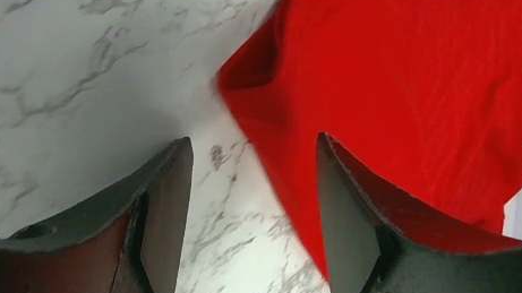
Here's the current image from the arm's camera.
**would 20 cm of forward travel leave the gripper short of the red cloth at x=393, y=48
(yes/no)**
No.

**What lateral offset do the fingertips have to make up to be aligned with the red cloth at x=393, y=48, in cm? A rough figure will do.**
Right by 8 cm.

